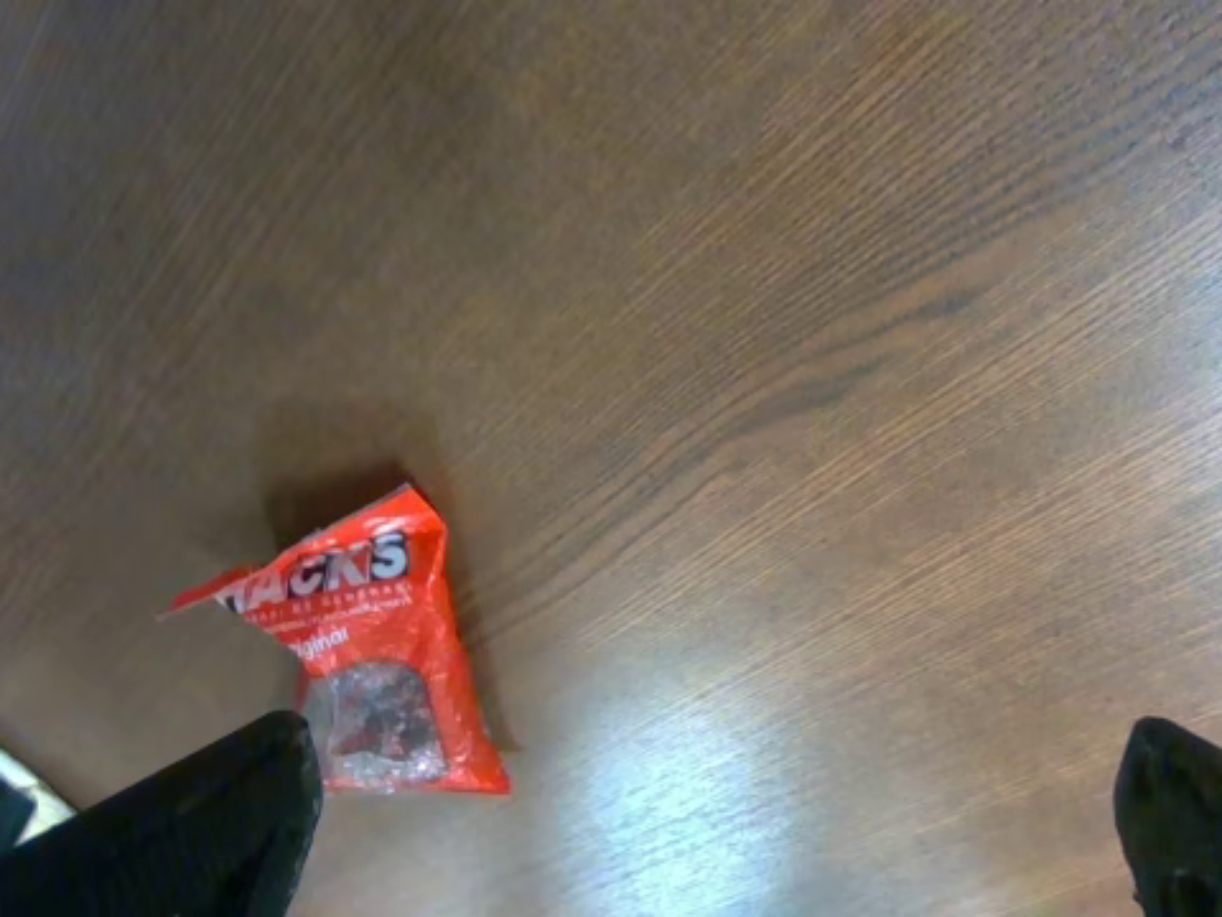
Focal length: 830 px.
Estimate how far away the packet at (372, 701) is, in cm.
36.9
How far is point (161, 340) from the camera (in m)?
0.34
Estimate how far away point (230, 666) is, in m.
0.41
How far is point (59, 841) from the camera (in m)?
0.06
